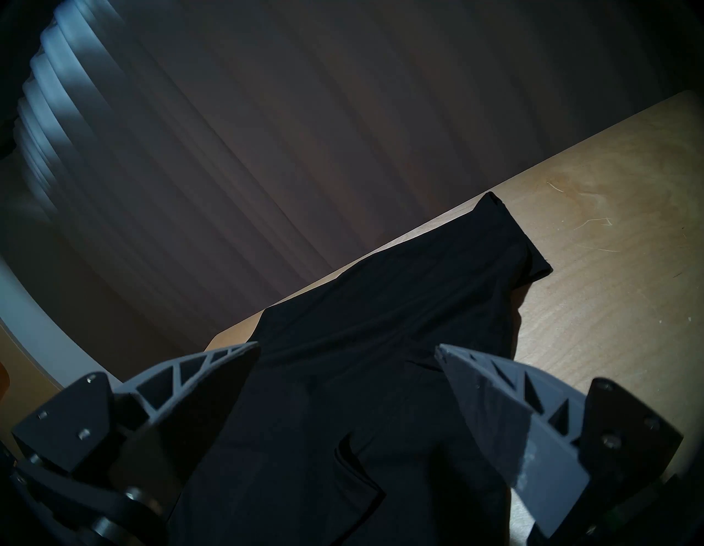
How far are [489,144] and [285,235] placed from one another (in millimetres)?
853

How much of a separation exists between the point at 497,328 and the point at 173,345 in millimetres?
2506

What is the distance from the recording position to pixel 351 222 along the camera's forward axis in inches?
42.33

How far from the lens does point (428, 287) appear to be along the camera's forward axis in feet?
0.952

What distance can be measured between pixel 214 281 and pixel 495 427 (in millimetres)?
1591

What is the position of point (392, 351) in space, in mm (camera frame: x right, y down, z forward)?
(43, 78, 257)

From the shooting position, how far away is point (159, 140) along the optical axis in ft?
3.314

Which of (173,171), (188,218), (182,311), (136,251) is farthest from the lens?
(182,311)

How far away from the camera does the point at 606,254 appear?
183 millimetres

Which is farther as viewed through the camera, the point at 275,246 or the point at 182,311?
the point at 182,311

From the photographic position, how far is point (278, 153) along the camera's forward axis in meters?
0.972

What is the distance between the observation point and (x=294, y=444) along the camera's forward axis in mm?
239

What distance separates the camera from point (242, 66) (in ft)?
2.660

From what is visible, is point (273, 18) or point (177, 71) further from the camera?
point (177, 71)

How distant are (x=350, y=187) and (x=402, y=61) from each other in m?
0.439

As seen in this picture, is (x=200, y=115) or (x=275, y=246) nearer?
(x=200, y=115)

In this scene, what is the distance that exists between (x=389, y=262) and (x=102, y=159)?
160.6 cm

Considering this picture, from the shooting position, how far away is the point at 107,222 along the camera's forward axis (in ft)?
4.562

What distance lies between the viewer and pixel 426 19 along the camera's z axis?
2.057 ft

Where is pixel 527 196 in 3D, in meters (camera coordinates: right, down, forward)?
(0.220, -0.092, 0.305)

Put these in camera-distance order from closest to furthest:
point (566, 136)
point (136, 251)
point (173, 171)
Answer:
point (566, 136)
point (173, 171)
point (136, 251)

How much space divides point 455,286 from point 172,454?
255 mm

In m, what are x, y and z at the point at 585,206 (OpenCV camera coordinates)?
(0.237, -0.064, 0.231)
